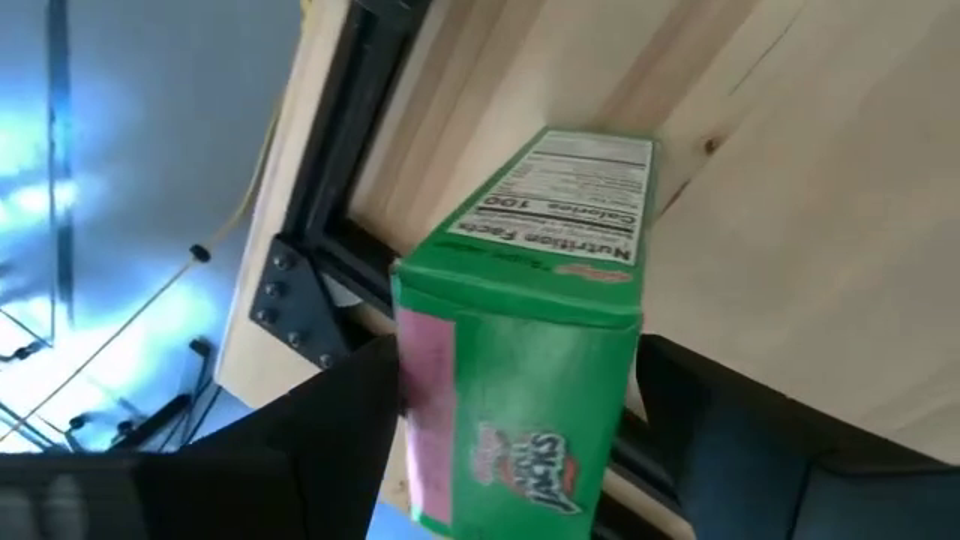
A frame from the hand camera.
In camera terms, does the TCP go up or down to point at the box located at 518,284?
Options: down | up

up

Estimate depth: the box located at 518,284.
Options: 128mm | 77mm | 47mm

77mm

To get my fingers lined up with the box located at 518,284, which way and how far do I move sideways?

left: 5mm

